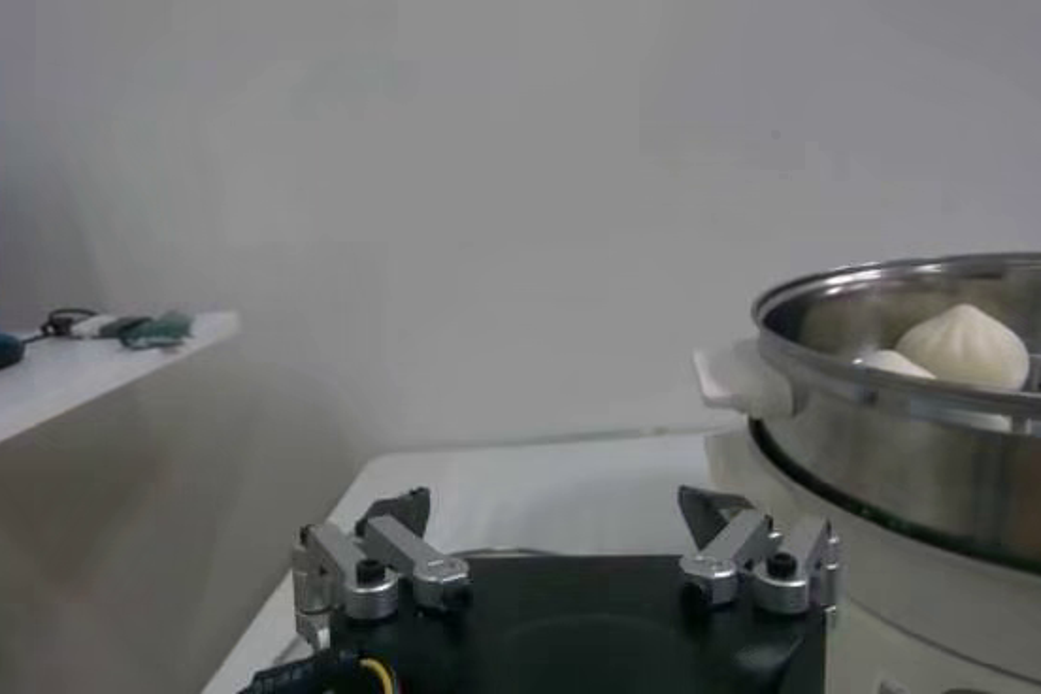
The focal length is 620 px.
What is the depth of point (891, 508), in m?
0.272
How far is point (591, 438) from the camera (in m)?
0.747
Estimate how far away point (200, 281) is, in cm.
74.2
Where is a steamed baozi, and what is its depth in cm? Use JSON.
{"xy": [960, 346], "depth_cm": 39.0}
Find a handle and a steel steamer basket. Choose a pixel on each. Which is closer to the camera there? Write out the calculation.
Handle: pixel (742, 387), depth ≈ 33.2 cm
Steel steamer basket: pixel (981, 468), depth ≈ 23.8 cm
Depths: 23.8 < 33.2
Closer to the camera: steel steamer basket
